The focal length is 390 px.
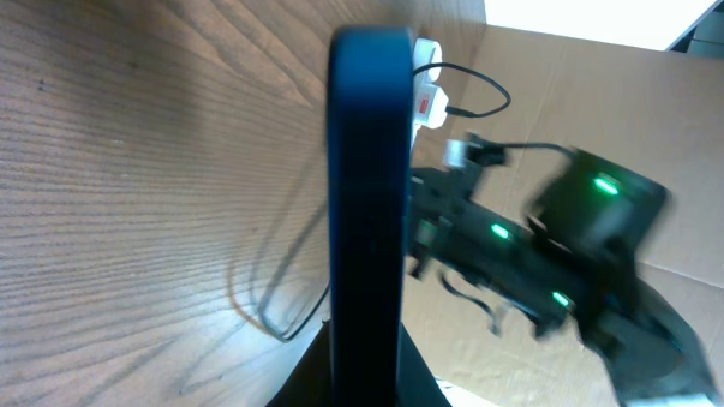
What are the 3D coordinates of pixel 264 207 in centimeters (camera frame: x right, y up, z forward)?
(-7.7, -0.3, 31.1)

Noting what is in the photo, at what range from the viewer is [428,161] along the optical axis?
0.799 meters

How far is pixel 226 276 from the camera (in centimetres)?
29.4

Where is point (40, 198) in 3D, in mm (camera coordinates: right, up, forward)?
(-131, 2, 158)

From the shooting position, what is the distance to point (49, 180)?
0.523 ft

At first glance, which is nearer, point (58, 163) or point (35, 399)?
point (58, 163)

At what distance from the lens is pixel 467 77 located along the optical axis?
890mm

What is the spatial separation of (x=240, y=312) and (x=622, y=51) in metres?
0.876

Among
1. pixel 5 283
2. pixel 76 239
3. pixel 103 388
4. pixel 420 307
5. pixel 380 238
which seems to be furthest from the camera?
pixel 420 307

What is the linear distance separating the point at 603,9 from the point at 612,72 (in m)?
0.147

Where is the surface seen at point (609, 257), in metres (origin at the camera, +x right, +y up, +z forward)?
(0.166, -0.036, 0.257)

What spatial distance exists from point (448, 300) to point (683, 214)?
19.97 inches

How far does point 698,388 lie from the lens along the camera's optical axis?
0.770 feet

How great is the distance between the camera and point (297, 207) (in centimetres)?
36.1

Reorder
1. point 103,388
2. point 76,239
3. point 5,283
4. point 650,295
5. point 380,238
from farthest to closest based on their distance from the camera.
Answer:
1. point 650,295
2. point 103,388
3. point 76,239
4. point 5,283
5. point 380,238

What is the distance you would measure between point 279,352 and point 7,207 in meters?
0.328

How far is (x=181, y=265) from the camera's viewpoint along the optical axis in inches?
9.72

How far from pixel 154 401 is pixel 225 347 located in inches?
2.69

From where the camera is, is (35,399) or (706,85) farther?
(706,85)

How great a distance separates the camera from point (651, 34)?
0.729m

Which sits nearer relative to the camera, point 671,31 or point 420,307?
point 671,31

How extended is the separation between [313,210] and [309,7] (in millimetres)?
190

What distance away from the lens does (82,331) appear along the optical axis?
19.7 centimetres
